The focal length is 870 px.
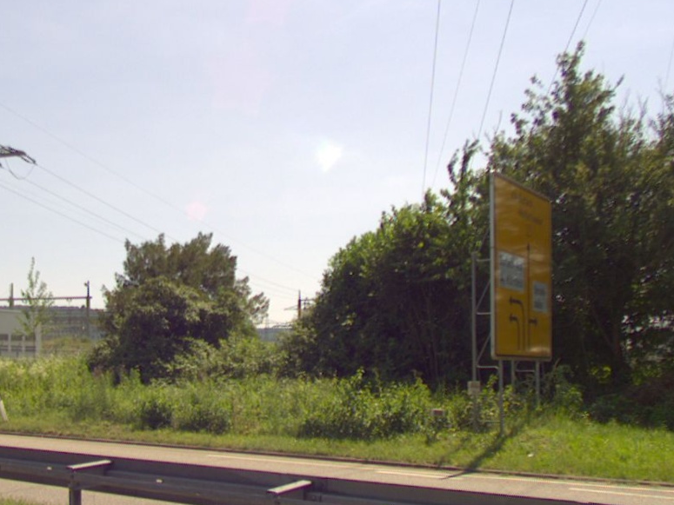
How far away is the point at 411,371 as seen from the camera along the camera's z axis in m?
26.5

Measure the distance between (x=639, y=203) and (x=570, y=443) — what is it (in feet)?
31.1

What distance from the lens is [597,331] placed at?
28725 millimetres

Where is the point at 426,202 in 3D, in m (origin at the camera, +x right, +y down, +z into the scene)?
(2.28, -1.27, 24.95)

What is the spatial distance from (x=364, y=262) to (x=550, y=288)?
7545 millimetres

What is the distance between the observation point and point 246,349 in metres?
28.9

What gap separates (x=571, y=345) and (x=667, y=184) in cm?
487

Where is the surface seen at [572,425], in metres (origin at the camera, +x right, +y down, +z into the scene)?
(4.35, 3.25, 17.69)

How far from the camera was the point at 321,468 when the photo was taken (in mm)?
15277

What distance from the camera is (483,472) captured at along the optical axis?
49.4ft

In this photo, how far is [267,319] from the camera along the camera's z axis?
3700 cm

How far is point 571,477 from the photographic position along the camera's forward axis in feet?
47.8

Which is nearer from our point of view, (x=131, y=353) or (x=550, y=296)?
(x=550, y=296)

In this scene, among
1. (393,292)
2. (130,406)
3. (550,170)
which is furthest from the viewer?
(393,292)

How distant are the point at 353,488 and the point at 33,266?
89.9 feet

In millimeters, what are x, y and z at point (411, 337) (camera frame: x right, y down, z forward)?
(2141, 2509, 27030)

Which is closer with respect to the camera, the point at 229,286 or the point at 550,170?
the point at 550,170

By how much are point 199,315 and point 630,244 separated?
14106 millimetres

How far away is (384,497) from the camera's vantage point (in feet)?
36.8

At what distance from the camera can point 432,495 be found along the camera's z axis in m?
11.6

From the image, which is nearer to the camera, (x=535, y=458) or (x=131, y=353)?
(x=535, y=458)

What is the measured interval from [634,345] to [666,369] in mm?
2973

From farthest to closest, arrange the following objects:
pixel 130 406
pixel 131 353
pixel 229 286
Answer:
pixel 229 286
pixel 131 353
pixel 130 406
